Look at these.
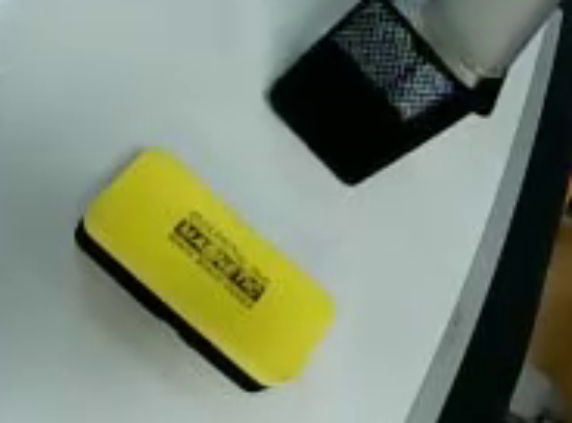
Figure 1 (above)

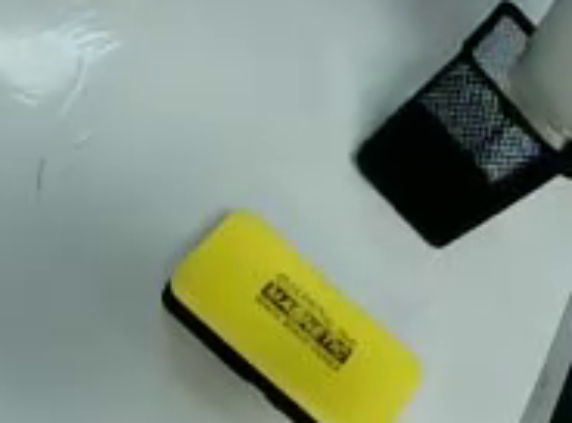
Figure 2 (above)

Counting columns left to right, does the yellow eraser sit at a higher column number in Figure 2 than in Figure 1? Yes.
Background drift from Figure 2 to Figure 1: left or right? Left.
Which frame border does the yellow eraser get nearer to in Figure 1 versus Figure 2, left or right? Left.
